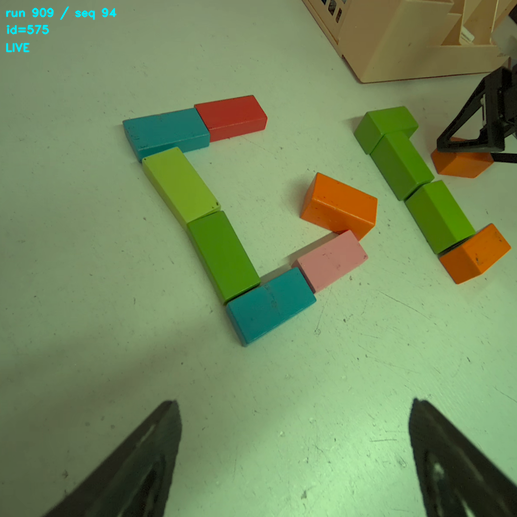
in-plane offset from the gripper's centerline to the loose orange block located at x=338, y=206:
right by 3.8 cm and up by 1.3 cm
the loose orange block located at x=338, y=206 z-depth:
23.9 cm
